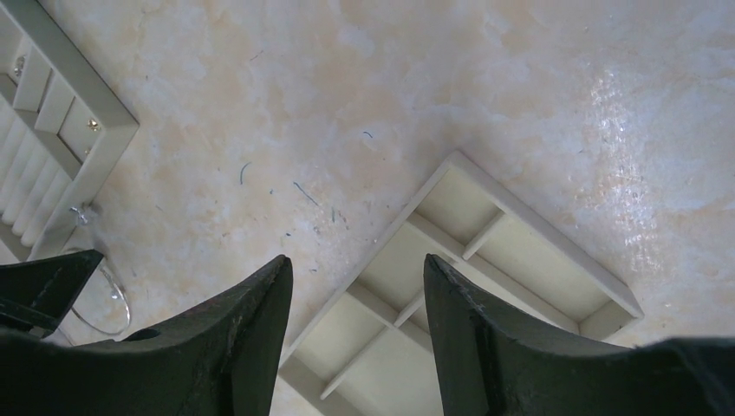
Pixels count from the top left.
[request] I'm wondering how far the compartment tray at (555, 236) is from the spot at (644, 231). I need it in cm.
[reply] Somewhere around 4.8 cm.
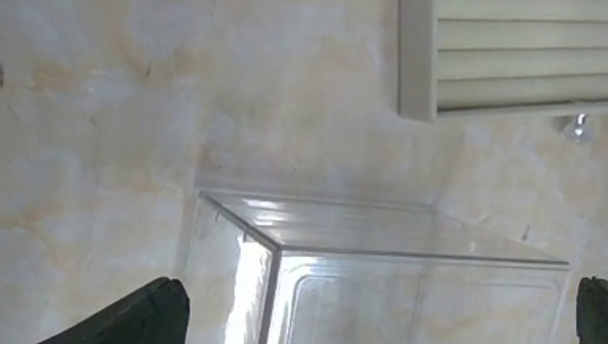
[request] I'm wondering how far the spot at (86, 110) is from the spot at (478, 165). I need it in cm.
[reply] Somewhere around 20.8 cm.
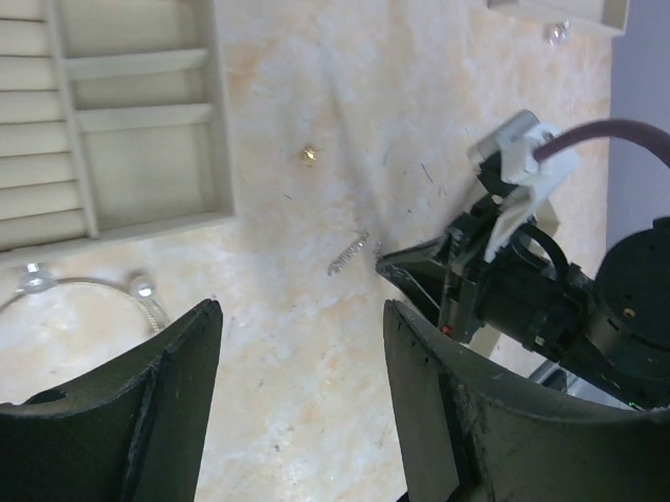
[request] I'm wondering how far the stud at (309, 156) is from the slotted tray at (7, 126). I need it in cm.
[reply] Somewhere around 18.8 cm.
